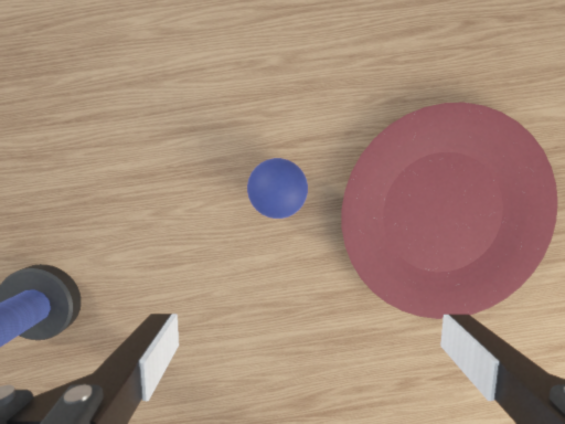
lens-to-plate near (x=449, y=210) distance - 39.8 cm
lens-to-ball near (x=277, y=188) distance - 32.6 cm
the spot at pixel (x=161, y=18) depth from viewpoint - 36.5 cm
the plate near (x=449, y=210) / the ball near (x=277, y=188) distance - 22.2 cm
the spot at pixel (x=17, y=264) range from camera - 39.8 cm
